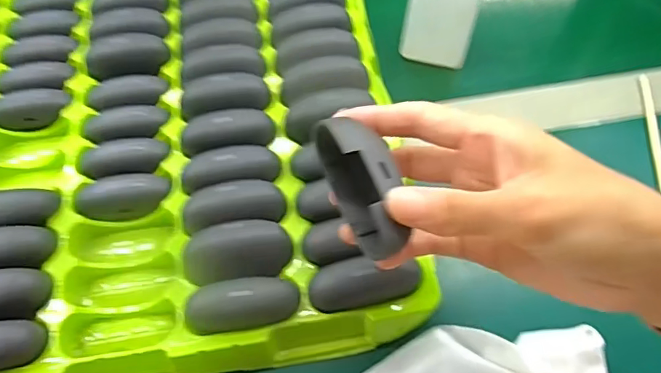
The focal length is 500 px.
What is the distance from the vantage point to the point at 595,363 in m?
0.290

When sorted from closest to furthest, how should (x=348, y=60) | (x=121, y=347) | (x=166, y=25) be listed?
(x=121, y=347), (x=348, y=60), (x=166, y=25)

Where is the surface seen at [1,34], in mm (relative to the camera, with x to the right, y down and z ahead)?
(-278, -128, 423)

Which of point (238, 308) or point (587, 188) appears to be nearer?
point (587, 188)

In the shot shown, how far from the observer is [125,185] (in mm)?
341

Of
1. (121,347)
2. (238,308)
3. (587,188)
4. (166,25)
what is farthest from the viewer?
(166,25)

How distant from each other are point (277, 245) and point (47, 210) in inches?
6.14

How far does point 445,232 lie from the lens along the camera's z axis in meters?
0.217

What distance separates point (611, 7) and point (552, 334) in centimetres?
47.3

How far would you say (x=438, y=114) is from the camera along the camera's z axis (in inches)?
9.30

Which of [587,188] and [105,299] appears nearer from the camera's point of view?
[587,188]

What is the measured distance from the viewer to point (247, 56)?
395 millimetres

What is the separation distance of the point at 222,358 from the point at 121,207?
125 mm

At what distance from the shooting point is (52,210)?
1.092ft

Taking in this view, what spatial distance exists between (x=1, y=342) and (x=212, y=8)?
29.1cm

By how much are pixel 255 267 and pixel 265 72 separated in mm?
162

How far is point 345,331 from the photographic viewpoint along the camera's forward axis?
31.0 centimetres

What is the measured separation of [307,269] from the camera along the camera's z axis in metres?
0.314

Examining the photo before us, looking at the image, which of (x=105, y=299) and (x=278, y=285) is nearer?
(x=278, y=285)

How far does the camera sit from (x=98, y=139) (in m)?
0.371

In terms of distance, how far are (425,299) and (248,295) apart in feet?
0.351

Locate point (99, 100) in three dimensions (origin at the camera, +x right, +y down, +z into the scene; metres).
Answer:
(-0.179, -0.066, 0.388)

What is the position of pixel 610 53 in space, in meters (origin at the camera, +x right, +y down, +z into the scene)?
(0.378, -0.179, 0.678)
